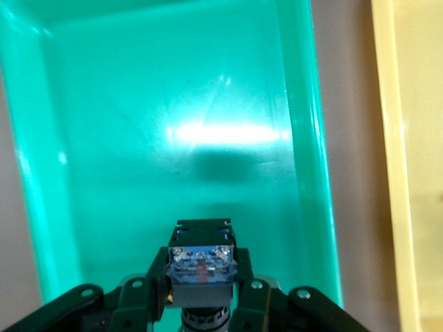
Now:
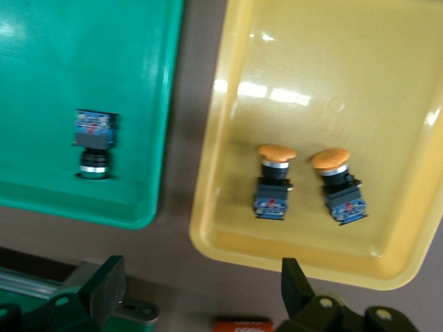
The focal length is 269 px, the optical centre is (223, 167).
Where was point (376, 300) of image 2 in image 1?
out of view
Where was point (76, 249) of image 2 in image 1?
out of view
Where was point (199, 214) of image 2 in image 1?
[405, 307]
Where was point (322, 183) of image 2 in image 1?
out of view
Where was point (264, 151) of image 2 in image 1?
out of view
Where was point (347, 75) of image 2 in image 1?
out of view
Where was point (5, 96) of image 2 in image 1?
[115, 231]
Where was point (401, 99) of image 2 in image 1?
out of view
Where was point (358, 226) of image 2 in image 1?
out of view
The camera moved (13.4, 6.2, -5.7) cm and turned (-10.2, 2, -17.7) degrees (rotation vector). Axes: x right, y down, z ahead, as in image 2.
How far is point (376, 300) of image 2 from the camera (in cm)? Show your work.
Same point in image 1: out of view, so can't triangulate
Estimated depth ≈ 34.3 cm
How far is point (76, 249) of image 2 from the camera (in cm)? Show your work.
Same point in image 1: out of view, so can't triangulate
Estimated depth ≈ 34.4 cm
